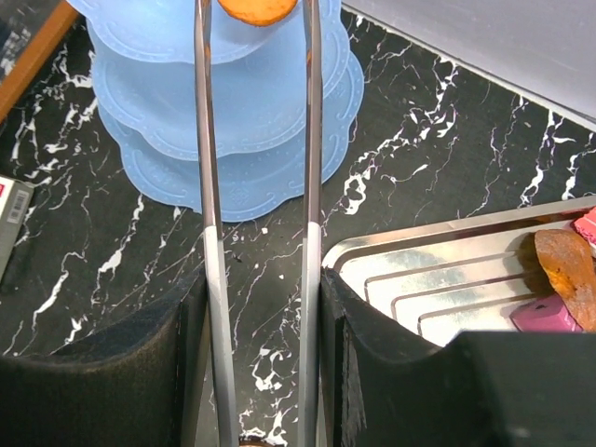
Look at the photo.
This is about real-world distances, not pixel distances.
Input: how far between the spot at pixel (294, 292) and the spot at pixel (420, 60)
Round it. Write numbers in words.
Output: Twenty-eight centimetres.
Input: Along the viewing direction, how far away is the spot at pixel (190, 283)? Round it. Write numbers in words.
Output: Twelve centimetres.
Input: Tell me the distance from the camera to the spot at pixel (80, 323). Round it. Write numbers in words.
Output: Thirty-nine centimetres.
Input: Would the spot at pixel (47, 93) be more than 24 centimetres from the camera in this shot? Yes or no?
Output: Yes.
Input: How far is the spot at pixel (524, 212) from the spot at pixel (199, 277)? Round it. Write numbers in words.
Output: Thirty-eight centimetres.
